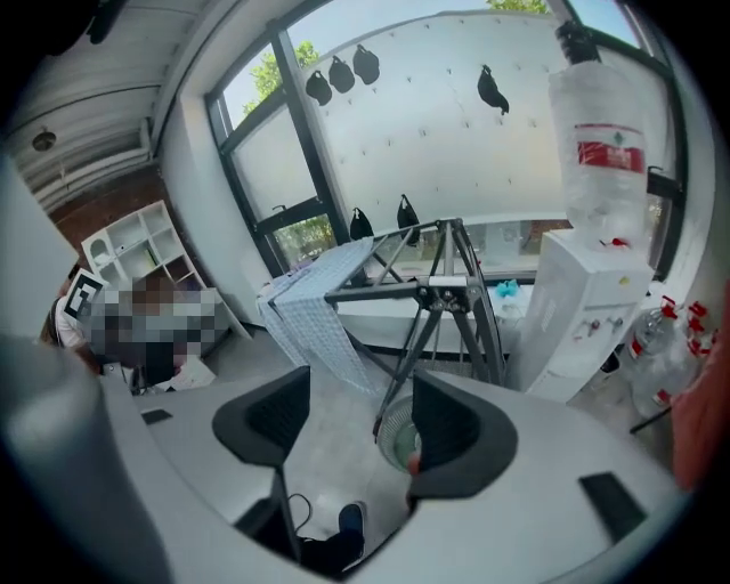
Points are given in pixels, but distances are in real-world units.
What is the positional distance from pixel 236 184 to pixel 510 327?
2.184m

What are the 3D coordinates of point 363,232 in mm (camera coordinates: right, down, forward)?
(11, -369, 1087)

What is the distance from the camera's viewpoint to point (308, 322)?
44.3cm

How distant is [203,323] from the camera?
166.4 centimetres

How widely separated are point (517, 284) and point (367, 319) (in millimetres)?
953

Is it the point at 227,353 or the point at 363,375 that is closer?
the point at 363,375

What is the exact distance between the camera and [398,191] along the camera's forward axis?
90.0 cm

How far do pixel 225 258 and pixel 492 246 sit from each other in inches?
84.43

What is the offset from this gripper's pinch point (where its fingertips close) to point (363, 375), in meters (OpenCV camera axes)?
(0.012, 0.205, 0.371)

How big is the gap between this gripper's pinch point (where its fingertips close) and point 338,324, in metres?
0.293

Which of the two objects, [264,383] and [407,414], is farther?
[407,414]

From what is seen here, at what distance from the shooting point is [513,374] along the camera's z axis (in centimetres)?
63.9

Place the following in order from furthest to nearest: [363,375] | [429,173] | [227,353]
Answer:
1. [227,353]
2. [429,173]
3. [363,375]

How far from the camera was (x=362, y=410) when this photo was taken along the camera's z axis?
35.33 inches

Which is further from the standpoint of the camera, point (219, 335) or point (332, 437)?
point (219, 335)

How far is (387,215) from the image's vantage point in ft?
3.300

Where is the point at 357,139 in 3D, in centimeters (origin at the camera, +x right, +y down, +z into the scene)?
(-2.2, -84.9, 80.1)

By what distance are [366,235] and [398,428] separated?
44.03 inches

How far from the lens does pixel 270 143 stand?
92.1 cm

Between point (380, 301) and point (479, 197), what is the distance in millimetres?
849

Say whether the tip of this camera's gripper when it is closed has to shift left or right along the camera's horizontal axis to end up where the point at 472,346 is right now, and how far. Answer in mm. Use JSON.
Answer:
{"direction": "right", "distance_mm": 214}

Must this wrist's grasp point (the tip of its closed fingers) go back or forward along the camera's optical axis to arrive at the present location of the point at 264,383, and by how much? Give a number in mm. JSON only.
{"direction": "back", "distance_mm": 43}

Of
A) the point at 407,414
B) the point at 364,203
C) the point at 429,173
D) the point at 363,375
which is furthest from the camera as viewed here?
the point at 364,203

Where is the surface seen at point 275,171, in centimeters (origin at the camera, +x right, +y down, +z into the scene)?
(-62.7, -85.5, 103.9)

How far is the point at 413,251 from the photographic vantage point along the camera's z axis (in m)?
1.093

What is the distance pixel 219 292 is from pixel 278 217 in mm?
1549

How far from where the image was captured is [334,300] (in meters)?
0.361
